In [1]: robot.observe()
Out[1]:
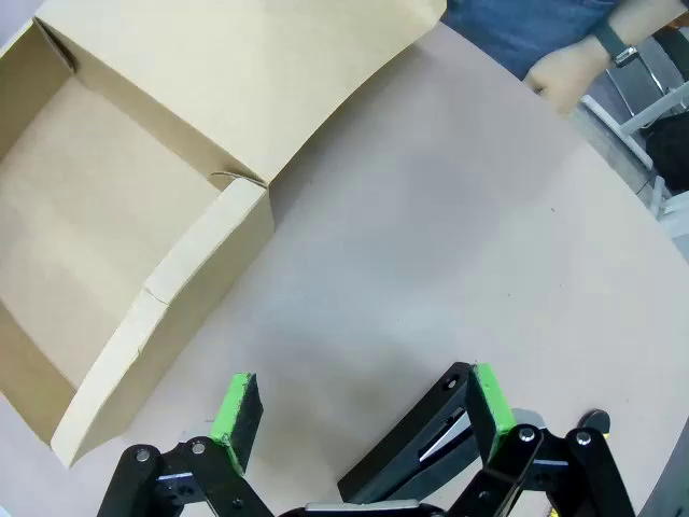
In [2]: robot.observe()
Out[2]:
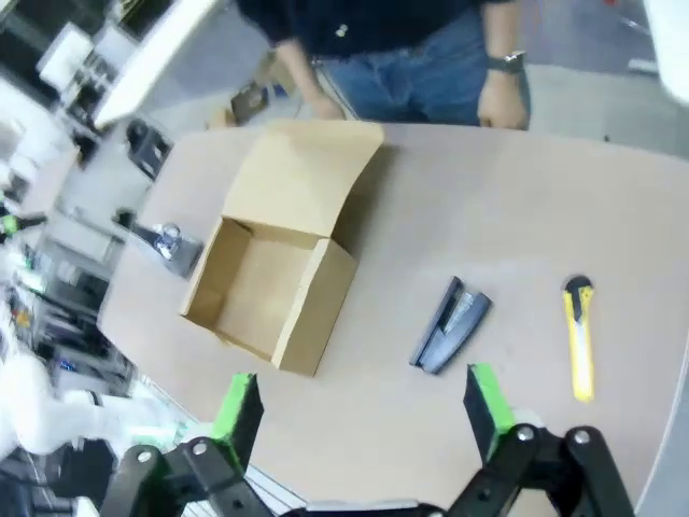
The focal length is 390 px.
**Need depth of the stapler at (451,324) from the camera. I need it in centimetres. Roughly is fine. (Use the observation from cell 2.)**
roughly 44 cm

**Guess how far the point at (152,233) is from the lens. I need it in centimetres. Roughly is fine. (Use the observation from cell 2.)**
roughly 73 cm

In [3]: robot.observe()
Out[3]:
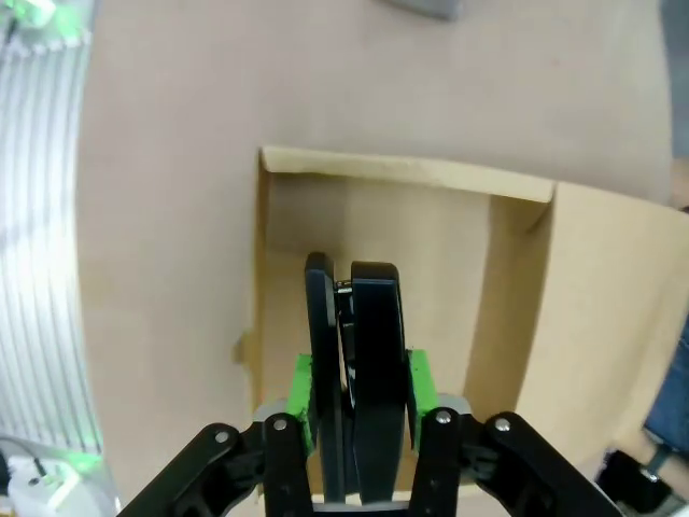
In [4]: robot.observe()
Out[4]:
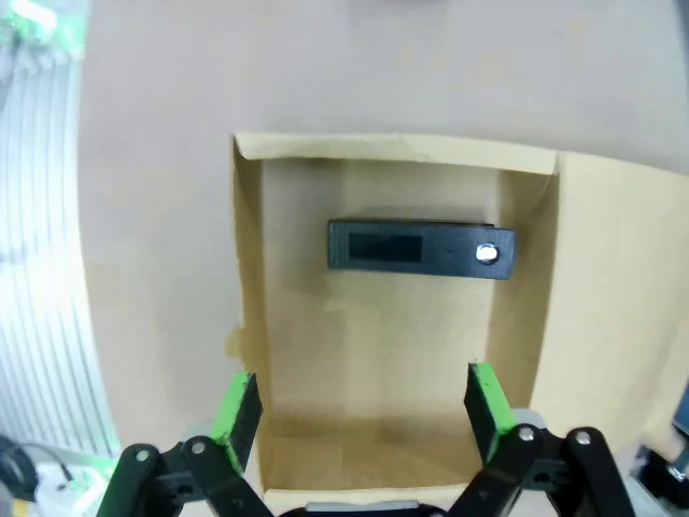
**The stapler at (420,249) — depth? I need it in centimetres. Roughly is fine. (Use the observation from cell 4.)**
roughly 25 cm

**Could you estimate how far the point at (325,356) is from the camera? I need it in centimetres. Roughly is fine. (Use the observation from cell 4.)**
roughly 31 cm

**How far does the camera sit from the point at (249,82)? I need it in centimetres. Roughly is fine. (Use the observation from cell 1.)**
roughly 18 cm

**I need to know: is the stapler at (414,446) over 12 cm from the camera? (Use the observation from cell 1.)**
yes

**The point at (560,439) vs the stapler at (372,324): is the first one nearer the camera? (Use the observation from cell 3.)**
no

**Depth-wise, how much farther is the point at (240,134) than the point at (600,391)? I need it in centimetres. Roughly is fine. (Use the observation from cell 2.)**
roughly 49 cm

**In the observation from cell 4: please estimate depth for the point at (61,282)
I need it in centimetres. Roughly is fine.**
roughly 42 cm

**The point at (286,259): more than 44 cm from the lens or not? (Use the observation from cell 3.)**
no

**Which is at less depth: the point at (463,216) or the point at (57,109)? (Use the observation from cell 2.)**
the point at (463,216)

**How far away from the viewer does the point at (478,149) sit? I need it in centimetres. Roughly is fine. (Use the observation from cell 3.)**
roughly 29 cm

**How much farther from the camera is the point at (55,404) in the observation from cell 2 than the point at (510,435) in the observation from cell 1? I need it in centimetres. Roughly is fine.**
50 cm

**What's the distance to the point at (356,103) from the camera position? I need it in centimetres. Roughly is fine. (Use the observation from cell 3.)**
roughly 28 cm

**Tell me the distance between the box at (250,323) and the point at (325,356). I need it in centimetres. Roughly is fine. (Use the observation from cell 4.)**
roughly 8 cm

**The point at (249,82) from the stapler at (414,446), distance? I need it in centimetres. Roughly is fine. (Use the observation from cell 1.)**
roughly 23 cm

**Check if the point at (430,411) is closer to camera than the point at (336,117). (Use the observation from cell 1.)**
yes

